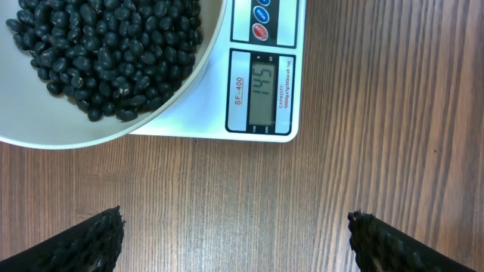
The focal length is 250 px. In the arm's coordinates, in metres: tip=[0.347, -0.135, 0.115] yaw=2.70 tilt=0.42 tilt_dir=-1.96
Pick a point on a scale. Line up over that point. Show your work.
Scale: at (240, 106)
Going straight down, the gripper lands at: (243, 169)
Gap right in the image ~ -0.003 m
Gap up in the image ~ 0.054 m
Image right, in the arm's axes = (cos(yaw), sin(yaw)) = (cos(2.70), sin(2.70)) = (-0.904, 0.427)
Image up, in the arm's axes = (-sin(yaw), cos(yaw)) = (-0.427, -0.904)
Move = gap right * image right + gap up * image up = -0.003 * (-0.904, 0.427) + 0.054 * (-0.427, -0.904) = (-0.020, -0.050) m
Goal = tip + move = (0.347, -0.135) + (-0.020, -0.050) = (0.327, -0.185) m
Length of the move = sqrt((-0.020)**2 + (-0.050)**2) = 0.054 m
Lined up before moving (within 0.02 m)? 0.054 >= 0.02, so no
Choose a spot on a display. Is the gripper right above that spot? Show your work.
Display: at (261, 113)
Going straight down, the gripper lands at: (243, 169)
Gap right in the image ~ 0.013 m
Gap up in the image ~ 0.049 m
Image right, in the arm's axes = (cos(yaw), sin(yaw)) = (cos(2.70), sin(2.70)) = (-0.904, 0.427)
Image up, in the arm's axes = (-sin(yaw), cos(yaw)) = (-0.427, -0.904)
Move = gap right * image right + gap up * image up = 0.013 * (-0.904, 0.427) + 0.049 * (-0.427, -0.904) = (-0.033, -0.039) m
Goal = tip + move = (0.347, -0.135) + (-0.033, -0.039) = (0.314, -0.174) m
Length of the move = sqrt((-0.033)**2 + (-0.039)**2) = 0.051 m
Lined up (within 0.02 m)? 0.051 >= 0.02, so no
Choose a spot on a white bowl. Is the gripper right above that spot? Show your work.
White bowl: at (44, 123)
Going straight down, the gripper lands at: (243, 169)
Gap right in the image ~ -0.120 m
Gap up in the image ~ 0.038 m
Image right, in the arm's axes = (cos(yaw), sin(yaw)) = (cos(2.70), sin(2.70)) = (-0.904, 0.427)
Image up, in the arm's axes = (-sin(yaw), cos(yaw)) = (-0.427, -0.904)
Move = gap right * image right + gap up * image up = -0.120 * (-0.904, 0.427) + 0.038 * (-0.427, -0.904) = (0.092, -0.086) m
Goal = tip + move = (0.347, -0.135) + (0.092, -0.086) = (0.439, -0.221) m
Length of the move = sqrt(0.092**2 + (-0.086)**2) = 0.126 m
Lined up (within 0.02 m)? 0.126 >= 0.02, so no
